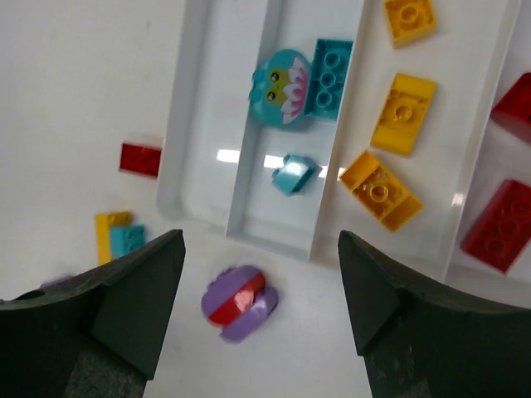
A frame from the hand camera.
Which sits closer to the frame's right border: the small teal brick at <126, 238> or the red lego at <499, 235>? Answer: the red lego
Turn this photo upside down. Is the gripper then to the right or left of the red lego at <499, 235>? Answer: right
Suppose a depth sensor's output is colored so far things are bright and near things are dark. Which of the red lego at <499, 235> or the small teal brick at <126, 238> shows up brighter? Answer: the small teal brick
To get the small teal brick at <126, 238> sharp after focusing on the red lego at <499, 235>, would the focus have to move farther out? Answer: yes
